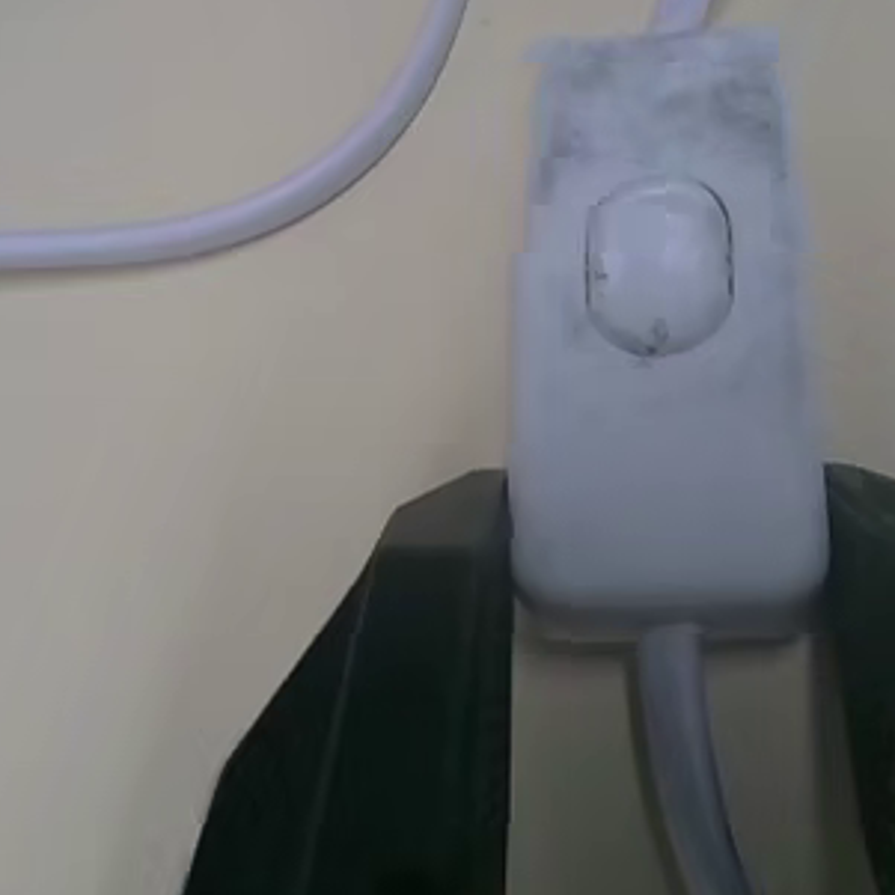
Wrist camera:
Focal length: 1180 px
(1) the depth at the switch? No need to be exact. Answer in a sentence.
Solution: I'd estimate 4 in.
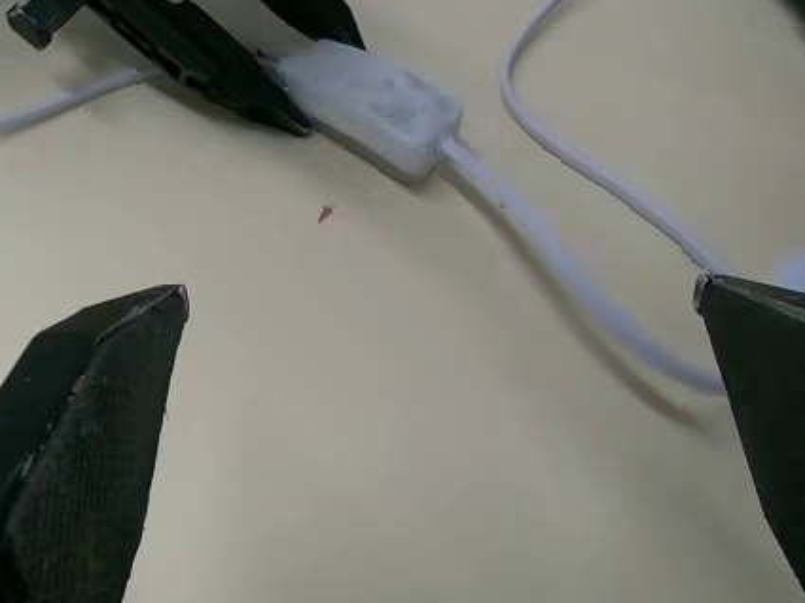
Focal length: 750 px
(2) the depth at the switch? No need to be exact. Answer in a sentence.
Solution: I'd estimate 9 in.
